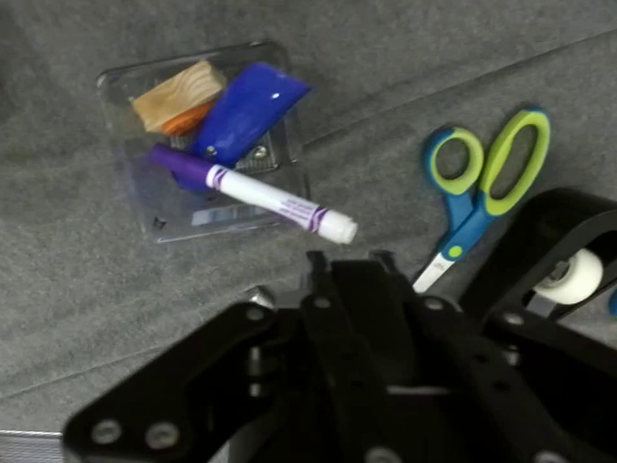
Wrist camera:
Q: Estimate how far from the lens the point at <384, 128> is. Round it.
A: approx. 35 cm
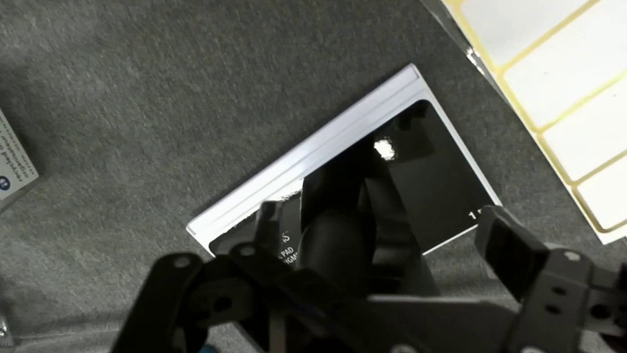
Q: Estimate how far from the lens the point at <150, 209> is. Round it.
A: approx. 29 cm
